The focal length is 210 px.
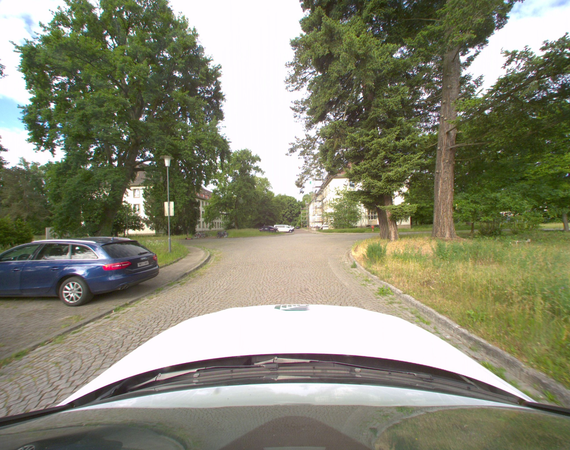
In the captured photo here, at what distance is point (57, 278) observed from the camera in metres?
4.76

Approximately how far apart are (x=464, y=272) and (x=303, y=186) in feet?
46.3

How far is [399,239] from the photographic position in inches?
467

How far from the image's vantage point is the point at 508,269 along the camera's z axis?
191 inches

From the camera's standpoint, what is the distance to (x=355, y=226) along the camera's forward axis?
39.6m

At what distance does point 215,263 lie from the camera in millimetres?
9787

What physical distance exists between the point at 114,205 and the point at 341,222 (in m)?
33.1

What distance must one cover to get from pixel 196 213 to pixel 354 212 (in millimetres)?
30017

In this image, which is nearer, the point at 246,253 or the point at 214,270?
the point at 214,270

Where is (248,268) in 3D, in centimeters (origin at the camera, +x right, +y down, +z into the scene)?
(-152, 165, 801)

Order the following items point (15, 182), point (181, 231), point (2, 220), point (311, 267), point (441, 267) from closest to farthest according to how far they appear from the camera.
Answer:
1. point (441, 267)
2. point (311, 267)
3. point (2, 220)
4. point (181, 231)
5. point (15, 182)

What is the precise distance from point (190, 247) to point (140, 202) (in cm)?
3888

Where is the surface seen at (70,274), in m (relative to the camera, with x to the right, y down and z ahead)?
(-4.83, 1.10, 4.71)

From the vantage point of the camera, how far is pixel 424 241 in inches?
415

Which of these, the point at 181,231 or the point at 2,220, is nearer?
the point at 2,220

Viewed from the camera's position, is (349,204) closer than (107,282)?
No

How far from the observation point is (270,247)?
15293 mm

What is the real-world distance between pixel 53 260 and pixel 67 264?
0.52 meters

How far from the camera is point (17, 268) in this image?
4.77m

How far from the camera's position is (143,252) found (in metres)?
5.35

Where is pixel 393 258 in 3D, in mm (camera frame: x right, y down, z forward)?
(3415, 1111, 6975)

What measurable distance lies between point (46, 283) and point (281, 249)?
10.0 m

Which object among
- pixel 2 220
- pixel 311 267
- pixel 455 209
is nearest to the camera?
pixel 311 267
